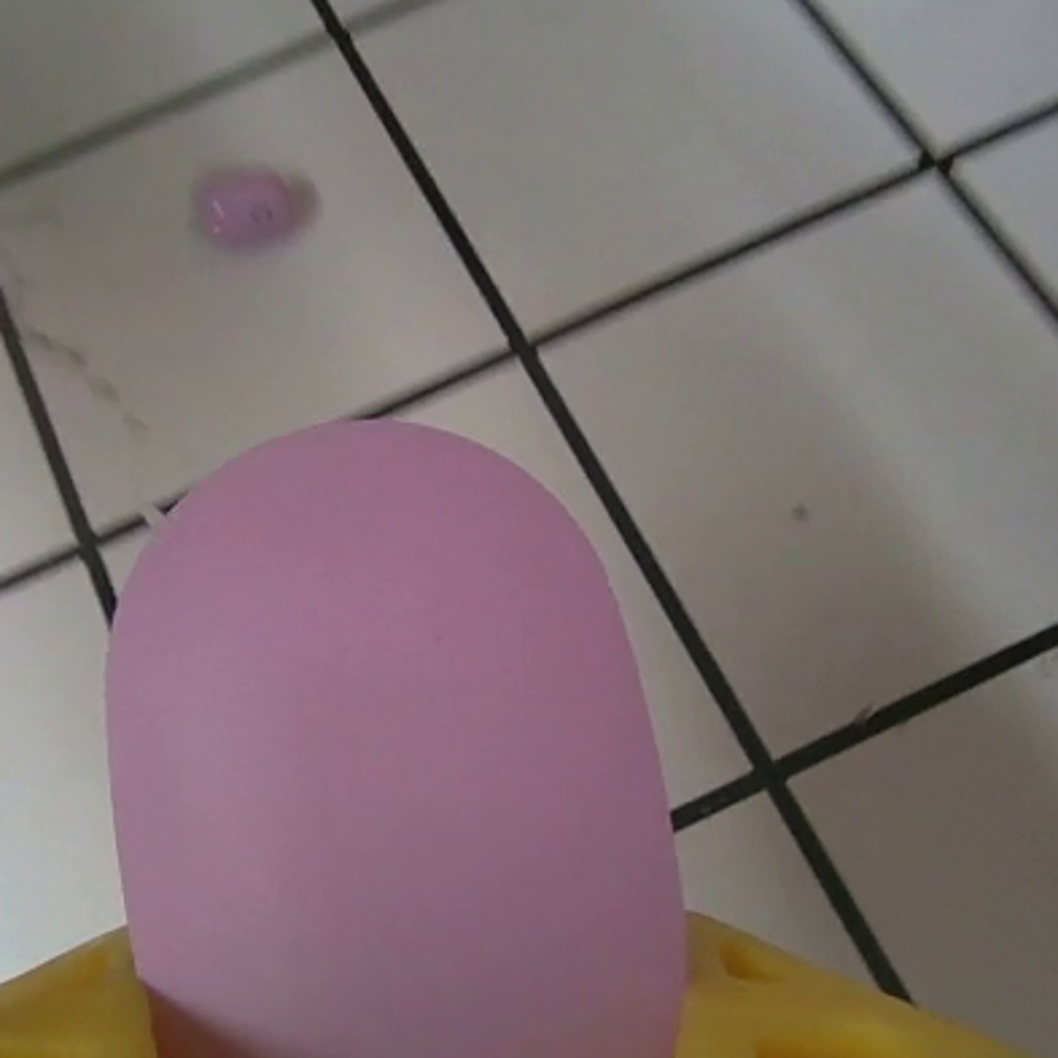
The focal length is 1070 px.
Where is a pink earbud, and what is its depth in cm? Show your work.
Location: (251, 205)
Endpoints: (197, 208), (308, 208)
Size in pixels = 308 − 197 = 111 px
Physical size ≈ 2.6 cm
Depth = focal length × physical size ÷ size in pixels = 1070 × 2.6 ÷ 111 = 25.1 cm
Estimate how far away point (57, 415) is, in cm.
23.1
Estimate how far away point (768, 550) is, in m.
0.21
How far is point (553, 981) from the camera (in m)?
0.07
